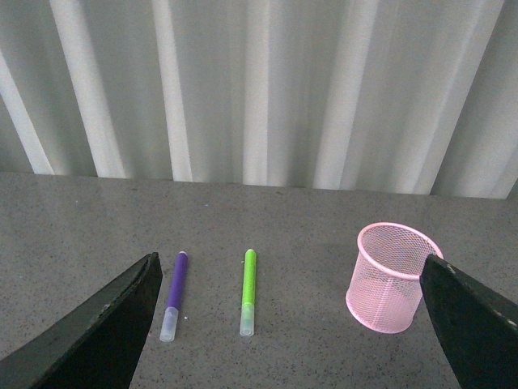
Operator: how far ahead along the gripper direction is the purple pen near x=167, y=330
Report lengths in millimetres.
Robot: 160 mm
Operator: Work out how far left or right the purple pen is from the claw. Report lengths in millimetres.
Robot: left 110 mm
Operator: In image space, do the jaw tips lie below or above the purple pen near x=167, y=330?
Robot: above
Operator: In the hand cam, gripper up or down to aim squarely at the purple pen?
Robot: down
